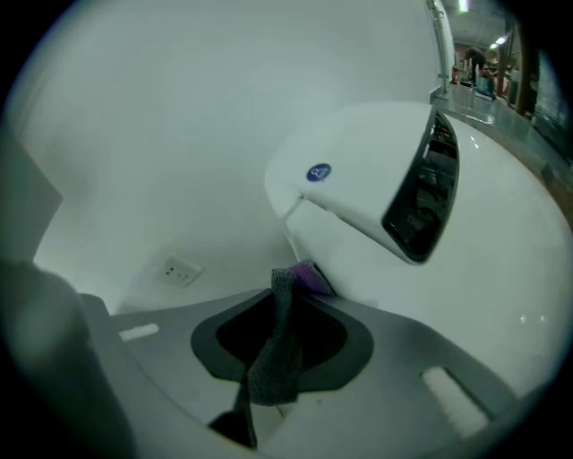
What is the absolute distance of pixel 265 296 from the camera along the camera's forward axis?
8.8 cm

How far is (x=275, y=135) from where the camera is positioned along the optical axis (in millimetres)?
231

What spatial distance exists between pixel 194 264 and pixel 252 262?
149 millimetres

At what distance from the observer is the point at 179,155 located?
0.542 feet

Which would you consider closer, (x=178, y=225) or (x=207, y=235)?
(x=178, y=225)

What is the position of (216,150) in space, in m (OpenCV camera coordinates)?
(-0.116, -0.123, 0.193)

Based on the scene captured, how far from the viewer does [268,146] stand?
23.6 cm

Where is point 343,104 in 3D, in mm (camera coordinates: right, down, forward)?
(142, -300, 257)

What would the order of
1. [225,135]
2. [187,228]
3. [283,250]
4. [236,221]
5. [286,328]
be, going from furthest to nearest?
1. [283,250]
2. [236,221]
3. [187,228]
4. [225,135]
5. [286,328]

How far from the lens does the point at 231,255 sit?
31.6cm

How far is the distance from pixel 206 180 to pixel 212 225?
0.091 meters

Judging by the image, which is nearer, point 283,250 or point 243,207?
point 243,207

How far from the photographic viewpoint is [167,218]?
19.7cm

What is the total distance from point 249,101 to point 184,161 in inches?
5.71

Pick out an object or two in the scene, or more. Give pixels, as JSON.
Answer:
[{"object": "grey cloth", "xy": [278, 359]}, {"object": "toilet", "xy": [448, 270]}]

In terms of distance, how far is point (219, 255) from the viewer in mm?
296

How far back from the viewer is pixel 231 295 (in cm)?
38.8
